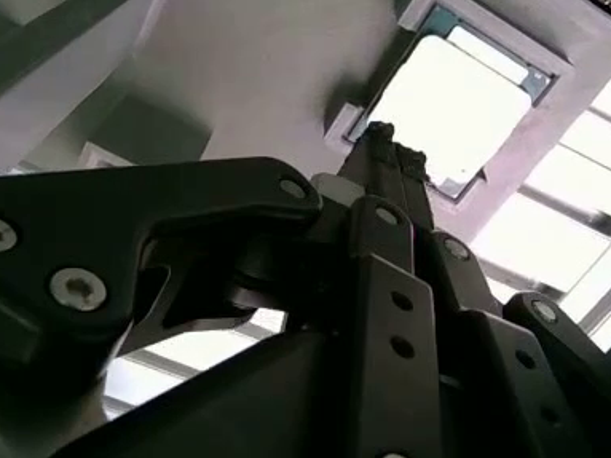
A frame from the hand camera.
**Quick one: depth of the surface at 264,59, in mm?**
214 mm

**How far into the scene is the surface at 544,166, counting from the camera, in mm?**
236 mm

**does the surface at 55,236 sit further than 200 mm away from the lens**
no

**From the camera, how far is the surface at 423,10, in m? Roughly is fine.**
0.19 m

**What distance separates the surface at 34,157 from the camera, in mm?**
246 mm

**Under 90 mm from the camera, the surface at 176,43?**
no

